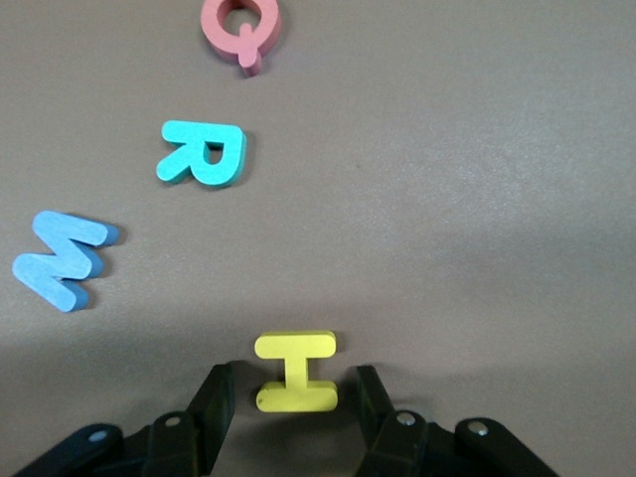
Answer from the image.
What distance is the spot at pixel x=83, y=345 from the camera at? about 6.3 inches
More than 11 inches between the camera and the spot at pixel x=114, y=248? no
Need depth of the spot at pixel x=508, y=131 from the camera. about 6.2 inches
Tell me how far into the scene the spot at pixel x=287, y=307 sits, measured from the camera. about 6.2 inches
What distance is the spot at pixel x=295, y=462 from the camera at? about 6.0 inches
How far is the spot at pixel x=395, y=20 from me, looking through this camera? about 6.4 inches
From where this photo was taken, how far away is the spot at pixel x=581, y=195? about 6.1 inches
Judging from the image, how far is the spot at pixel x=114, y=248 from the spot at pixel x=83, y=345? about 1.7 inches
